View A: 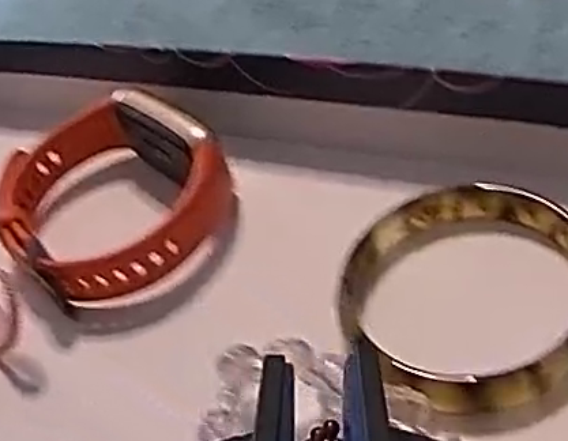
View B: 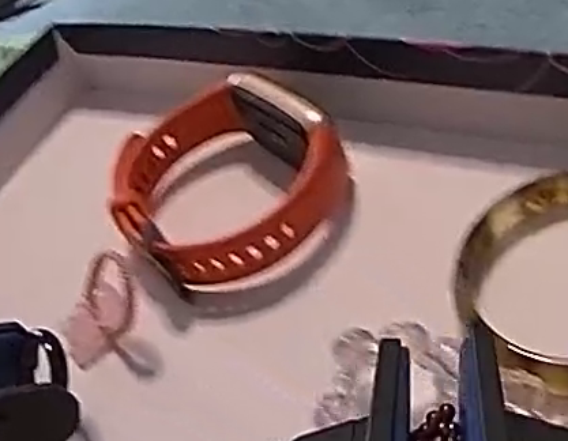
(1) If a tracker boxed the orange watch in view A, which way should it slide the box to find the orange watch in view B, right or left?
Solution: right
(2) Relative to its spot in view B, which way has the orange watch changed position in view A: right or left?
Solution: left
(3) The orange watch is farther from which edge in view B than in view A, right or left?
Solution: left
